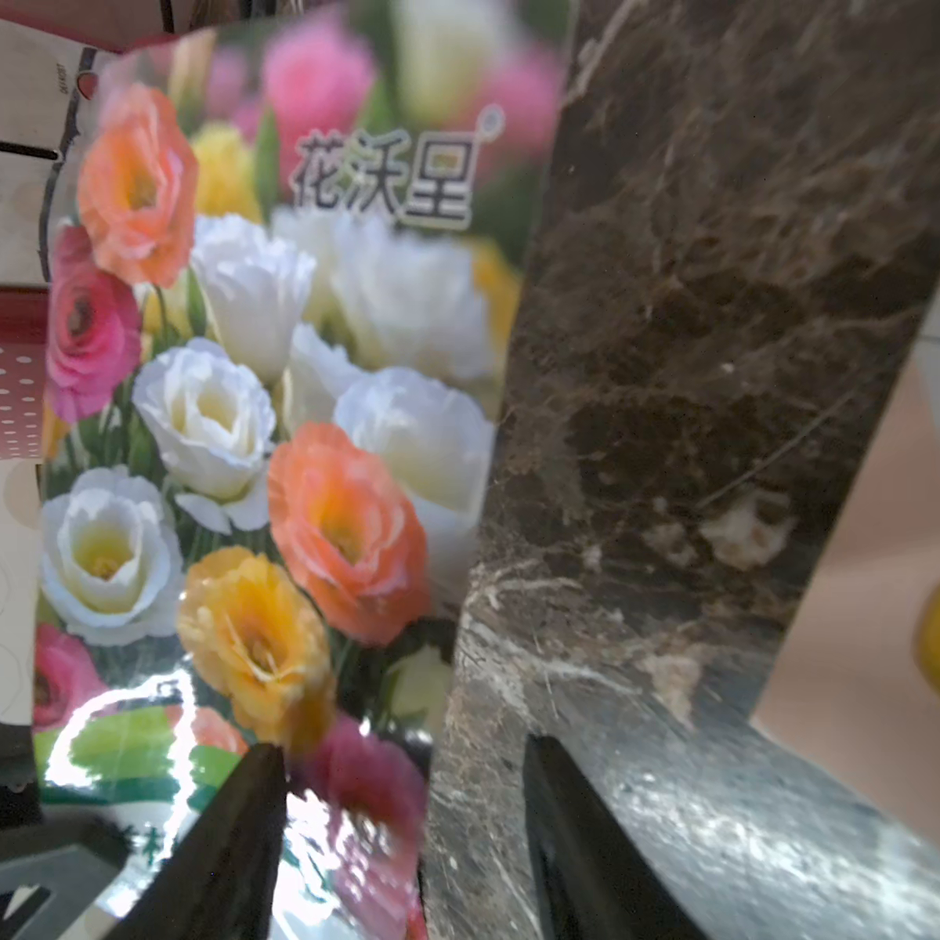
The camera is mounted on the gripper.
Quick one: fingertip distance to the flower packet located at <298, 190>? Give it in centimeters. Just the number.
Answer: 9.2
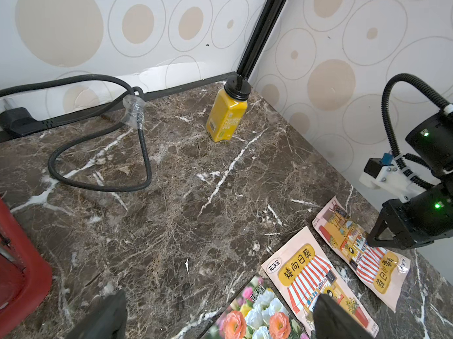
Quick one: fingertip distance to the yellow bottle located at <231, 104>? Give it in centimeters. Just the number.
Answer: 30.7
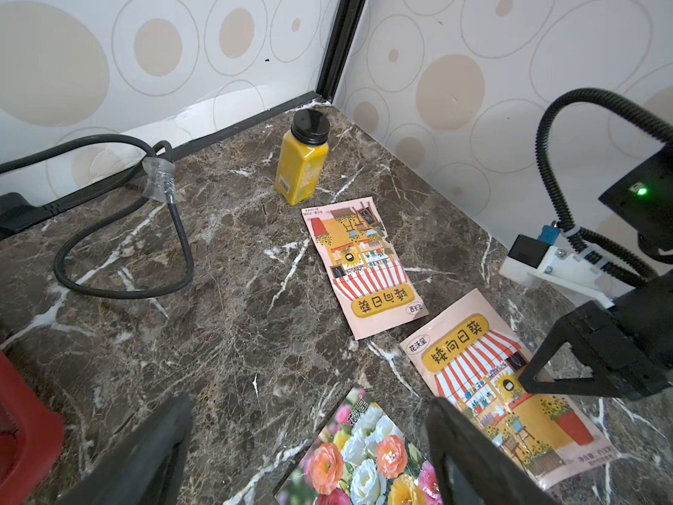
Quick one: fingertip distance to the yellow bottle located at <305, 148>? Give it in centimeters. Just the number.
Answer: 27.1
